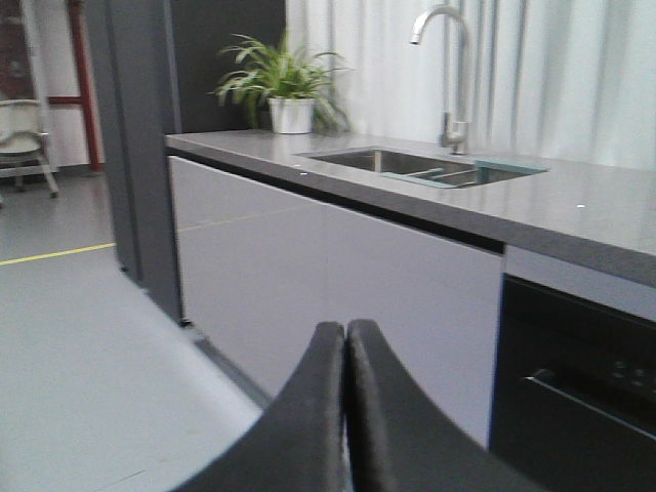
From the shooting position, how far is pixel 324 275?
1.220 meters

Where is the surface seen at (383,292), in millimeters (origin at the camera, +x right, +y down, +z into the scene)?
(143, 144, 1055)

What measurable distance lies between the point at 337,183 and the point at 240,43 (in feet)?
3.664

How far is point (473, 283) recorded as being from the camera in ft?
2.871

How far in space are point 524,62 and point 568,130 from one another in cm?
21.4

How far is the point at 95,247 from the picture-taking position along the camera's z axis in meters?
3.119

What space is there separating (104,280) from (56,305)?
0.318 meters

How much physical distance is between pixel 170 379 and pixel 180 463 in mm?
416

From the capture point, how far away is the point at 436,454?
0.067m

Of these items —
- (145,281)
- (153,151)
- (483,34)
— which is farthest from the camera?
(145,281)

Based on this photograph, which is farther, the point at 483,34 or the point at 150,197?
the point at 150,197

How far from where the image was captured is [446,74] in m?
1.642

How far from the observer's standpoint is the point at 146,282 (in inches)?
95.20

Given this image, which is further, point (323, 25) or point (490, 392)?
point (323, 25)

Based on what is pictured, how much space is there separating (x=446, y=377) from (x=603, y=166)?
701mm

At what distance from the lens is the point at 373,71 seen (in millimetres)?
1881

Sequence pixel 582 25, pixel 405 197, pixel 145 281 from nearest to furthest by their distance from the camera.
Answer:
1. pixel 405 197
2. pixel 582 25
3. pixel 145 281

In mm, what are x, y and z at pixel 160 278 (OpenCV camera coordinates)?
(-677, 239, 2228)

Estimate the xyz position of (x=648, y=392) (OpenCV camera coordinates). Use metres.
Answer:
(0.441, 0.223, 0.675)

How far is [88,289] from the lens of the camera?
8.195 feet

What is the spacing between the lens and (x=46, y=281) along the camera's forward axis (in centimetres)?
260.3

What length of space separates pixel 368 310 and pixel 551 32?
81.2cm

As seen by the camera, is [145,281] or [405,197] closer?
[405,197]
